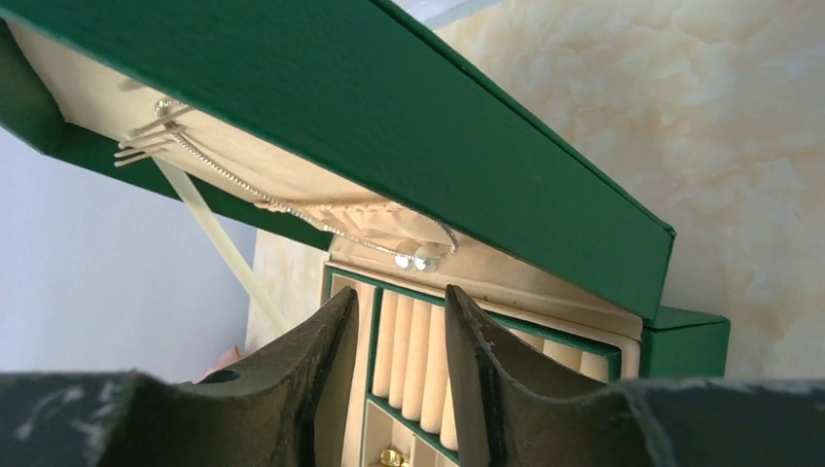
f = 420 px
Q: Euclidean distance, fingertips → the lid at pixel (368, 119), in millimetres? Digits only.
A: 93
